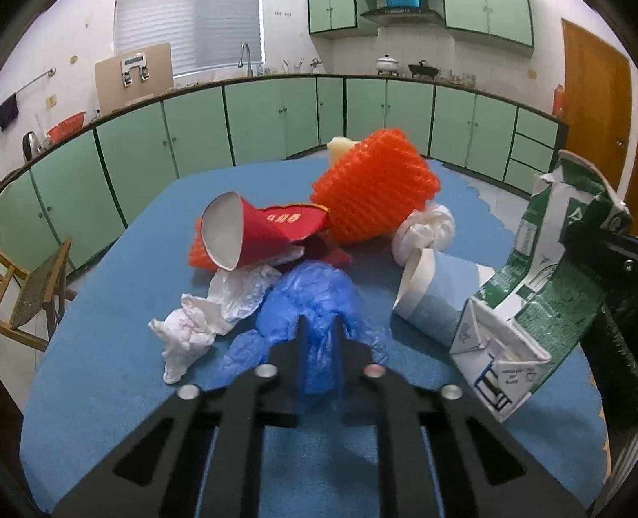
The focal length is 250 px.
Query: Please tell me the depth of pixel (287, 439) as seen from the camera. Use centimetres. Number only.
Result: 10.7
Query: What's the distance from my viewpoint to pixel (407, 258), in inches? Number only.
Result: 7.3
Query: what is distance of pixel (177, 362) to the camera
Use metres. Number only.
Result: 0.134
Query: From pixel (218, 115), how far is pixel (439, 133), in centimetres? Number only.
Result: 177.4
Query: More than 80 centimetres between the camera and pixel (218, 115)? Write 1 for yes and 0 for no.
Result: 1
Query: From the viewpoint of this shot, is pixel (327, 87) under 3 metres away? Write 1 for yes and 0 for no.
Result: 1
